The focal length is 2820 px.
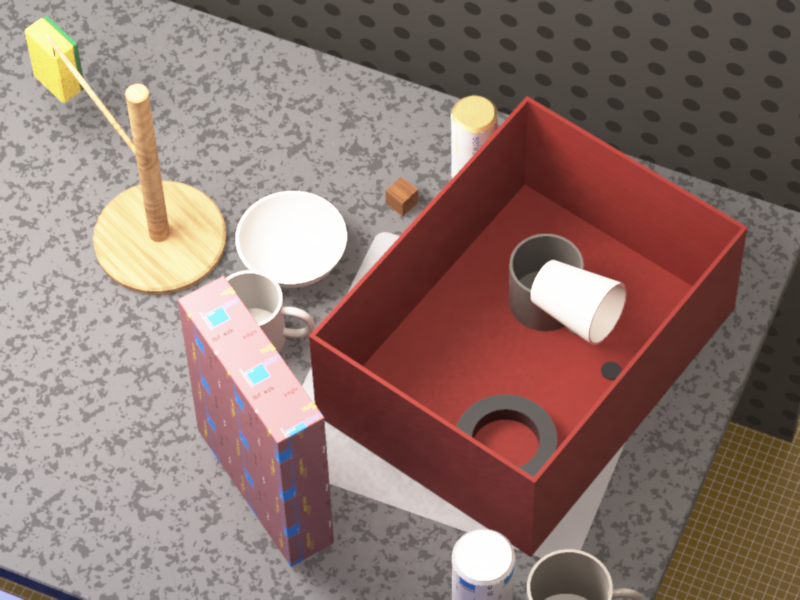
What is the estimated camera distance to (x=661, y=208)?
3.181 m

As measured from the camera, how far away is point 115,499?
10.259ft

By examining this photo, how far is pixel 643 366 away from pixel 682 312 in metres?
0.075

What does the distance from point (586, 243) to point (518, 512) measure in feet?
1.363

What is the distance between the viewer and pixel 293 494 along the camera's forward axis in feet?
9.678

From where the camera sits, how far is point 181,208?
10.885ft

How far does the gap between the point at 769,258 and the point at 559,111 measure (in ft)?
1.314

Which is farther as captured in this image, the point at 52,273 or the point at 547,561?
the point at 52,273

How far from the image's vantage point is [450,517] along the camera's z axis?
310.7 centimetres

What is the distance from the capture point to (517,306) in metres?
3.214

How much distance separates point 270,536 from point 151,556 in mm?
132

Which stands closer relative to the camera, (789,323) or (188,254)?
(188,254)

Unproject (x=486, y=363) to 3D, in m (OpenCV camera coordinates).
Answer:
(0.099, 0.072, 3.209)

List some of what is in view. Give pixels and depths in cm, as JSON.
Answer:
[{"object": "can", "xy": [483, 567], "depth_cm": 293.8}, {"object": "bowl", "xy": [291, 238], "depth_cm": 330.4}]

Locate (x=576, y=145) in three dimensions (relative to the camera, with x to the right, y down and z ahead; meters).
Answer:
(0.201, -0.176, 3.201)

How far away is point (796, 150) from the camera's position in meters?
3.414

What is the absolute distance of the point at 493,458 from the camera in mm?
2957

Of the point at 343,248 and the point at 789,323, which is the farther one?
the point at 789,323
